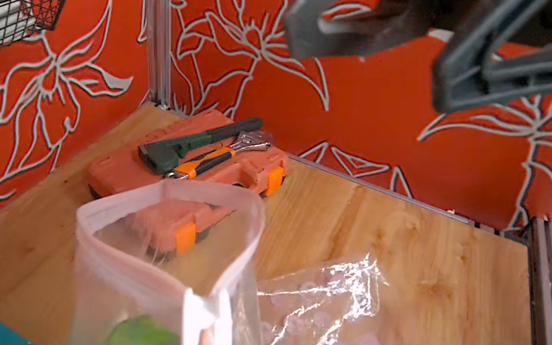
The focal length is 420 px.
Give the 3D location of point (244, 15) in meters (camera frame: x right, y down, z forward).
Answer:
(-0.063, -0.261, 0.767)

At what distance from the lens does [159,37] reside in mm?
829

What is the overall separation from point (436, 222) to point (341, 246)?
0.579ft

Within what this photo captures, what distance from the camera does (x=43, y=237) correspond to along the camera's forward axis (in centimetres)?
53.4

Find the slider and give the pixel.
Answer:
(205,331)

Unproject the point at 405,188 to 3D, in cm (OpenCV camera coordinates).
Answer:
(22.7, 3.0, 81.8)

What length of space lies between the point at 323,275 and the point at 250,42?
42.6 centimetres

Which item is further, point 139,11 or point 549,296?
point 139,11

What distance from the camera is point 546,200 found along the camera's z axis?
744 mm

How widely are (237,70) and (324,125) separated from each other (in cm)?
19.5

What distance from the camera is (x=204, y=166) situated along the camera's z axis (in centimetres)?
61.1

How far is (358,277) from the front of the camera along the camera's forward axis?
1.925ft

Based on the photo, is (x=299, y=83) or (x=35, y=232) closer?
(x=35, y=232)

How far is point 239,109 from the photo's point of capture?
2.841ft

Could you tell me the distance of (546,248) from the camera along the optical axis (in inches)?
27.73

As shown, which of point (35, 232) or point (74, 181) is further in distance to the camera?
point (74, 181)

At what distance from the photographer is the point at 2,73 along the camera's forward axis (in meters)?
0.526

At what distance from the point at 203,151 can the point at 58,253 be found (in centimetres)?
25.0
